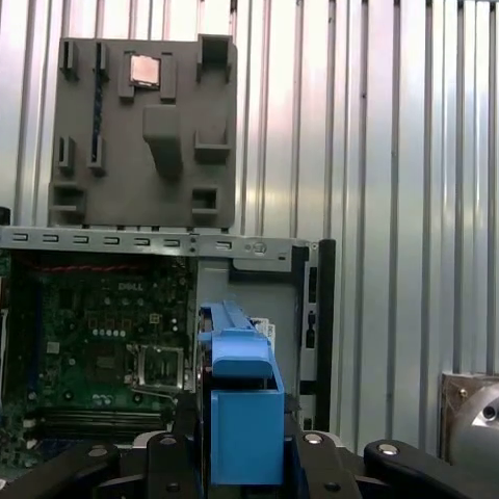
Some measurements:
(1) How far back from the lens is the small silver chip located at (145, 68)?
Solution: Around 46.6cm.
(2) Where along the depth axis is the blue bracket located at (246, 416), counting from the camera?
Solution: Around 11.7cm.
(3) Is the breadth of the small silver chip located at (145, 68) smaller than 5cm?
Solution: Yes.
